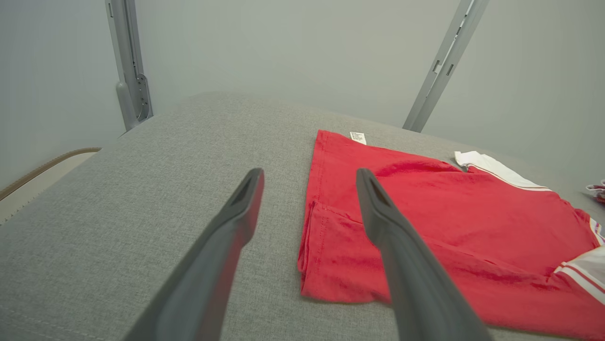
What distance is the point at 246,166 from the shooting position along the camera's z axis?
0.974 feet

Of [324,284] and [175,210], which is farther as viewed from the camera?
[175,210]

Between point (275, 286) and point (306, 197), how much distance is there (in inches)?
3.88

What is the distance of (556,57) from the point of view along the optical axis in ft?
2.15

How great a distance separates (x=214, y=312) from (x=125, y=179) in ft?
0.85

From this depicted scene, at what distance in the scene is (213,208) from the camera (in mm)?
237

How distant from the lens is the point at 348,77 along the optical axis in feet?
2.50

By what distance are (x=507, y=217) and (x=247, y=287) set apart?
340 mm

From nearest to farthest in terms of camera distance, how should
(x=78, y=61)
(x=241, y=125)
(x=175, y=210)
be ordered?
(x=175, y=210) < (x=241, y=125) < (x=78, y=61)

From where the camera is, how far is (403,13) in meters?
0.65

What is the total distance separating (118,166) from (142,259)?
13.8 centimetres

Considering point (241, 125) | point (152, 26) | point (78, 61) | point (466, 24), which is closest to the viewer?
point (241, 125)

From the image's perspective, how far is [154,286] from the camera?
6.96 inches

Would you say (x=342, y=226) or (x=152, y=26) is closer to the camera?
(x=342, y=226)

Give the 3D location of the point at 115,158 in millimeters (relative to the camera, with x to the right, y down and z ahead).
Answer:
(-233, -6, 279)

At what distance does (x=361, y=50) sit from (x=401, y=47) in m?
0.12

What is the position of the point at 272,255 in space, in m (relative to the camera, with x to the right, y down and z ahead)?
(-0.027, 0.085, 0.212)

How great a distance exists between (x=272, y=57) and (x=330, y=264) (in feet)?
2.33

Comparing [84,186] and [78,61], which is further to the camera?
[78,61]

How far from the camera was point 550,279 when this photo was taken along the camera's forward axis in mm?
228

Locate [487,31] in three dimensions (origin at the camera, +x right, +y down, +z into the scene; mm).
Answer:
(541, -387, 648)

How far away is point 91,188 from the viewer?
0.23m

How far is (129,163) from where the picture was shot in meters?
0.27
